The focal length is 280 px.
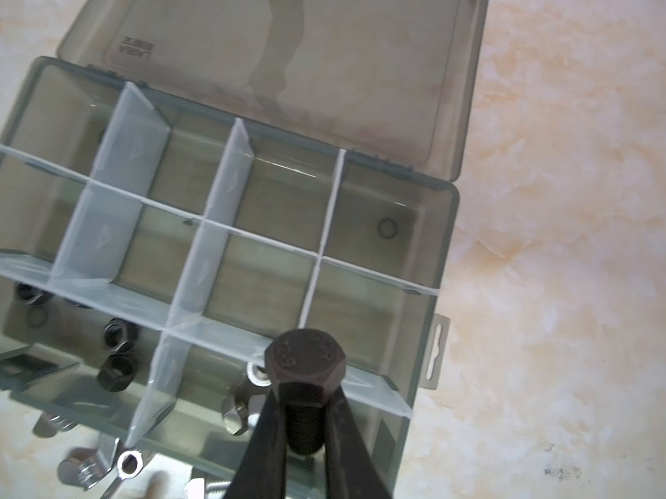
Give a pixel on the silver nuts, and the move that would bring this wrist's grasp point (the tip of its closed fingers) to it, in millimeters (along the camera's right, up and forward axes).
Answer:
(234, 410), offset (-58, -51, 88)

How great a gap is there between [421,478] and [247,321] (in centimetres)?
16.6

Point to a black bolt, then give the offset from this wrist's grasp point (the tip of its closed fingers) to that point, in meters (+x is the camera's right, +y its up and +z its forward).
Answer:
(305, 361), offset (0.000, 0.019, -0.017)

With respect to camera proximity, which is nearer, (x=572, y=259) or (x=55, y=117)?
(x=55, y=117)

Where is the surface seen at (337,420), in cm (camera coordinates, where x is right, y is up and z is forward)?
(0.1, -4.3, 7.6)

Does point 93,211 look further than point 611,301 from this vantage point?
No

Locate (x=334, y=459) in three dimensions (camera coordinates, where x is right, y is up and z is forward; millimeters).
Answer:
(0, -45, 65)

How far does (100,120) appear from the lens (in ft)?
0.703

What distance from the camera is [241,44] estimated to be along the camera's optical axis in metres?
0.233

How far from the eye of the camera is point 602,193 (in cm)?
25.5

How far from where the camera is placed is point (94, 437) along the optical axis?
7.64 inches

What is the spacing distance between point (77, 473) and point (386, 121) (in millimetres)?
333

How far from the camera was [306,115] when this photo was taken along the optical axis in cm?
23.2

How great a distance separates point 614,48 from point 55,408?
50.4 cm

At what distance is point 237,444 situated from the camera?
0.602 ft

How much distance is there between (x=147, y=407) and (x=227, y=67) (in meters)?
0.242

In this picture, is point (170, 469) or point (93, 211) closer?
point (93, 211)

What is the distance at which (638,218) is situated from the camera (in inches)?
10.06

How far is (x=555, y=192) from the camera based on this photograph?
0.250 m
